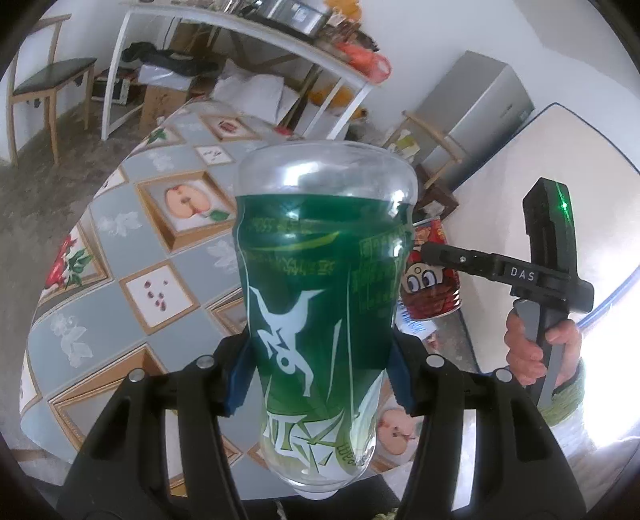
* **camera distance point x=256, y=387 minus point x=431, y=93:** -158.3 cm
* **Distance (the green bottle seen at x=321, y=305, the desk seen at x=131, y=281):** 22.9 cm
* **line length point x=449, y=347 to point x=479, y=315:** 36.8 cm
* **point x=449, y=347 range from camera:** 123.7 cm
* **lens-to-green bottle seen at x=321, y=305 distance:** 7.8 cm
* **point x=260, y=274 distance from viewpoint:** 8.1 cm
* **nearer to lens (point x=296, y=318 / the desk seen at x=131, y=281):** point x=296, y=318
